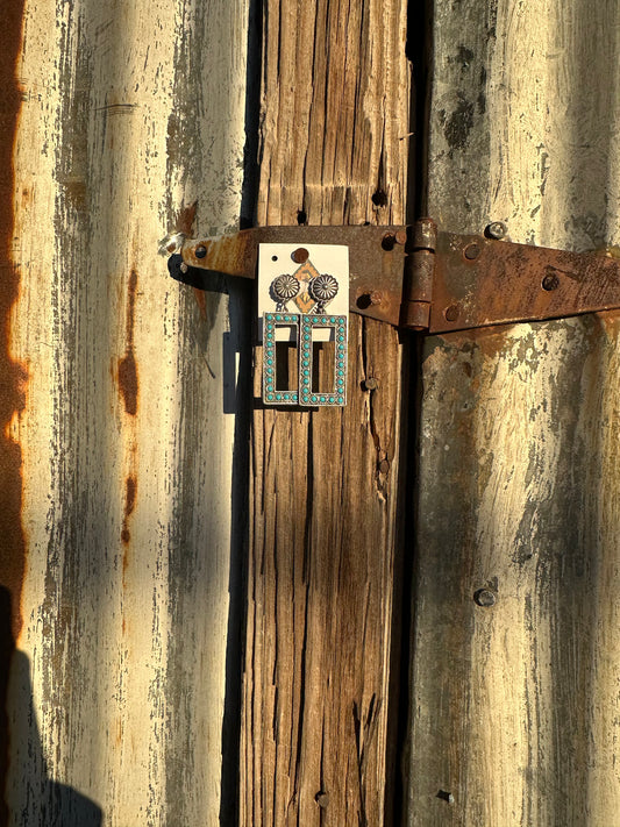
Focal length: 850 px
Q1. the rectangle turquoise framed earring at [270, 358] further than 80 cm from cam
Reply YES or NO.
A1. NO

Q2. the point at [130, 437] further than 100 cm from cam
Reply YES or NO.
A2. NO

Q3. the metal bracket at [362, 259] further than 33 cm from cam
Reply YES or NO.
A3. YES

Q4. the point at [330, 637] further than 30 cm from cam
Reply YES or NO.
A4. YES

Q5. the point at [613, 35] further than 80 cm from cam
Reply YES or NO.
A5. NO

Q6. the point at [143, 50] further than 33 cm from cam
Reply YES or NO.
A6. YES

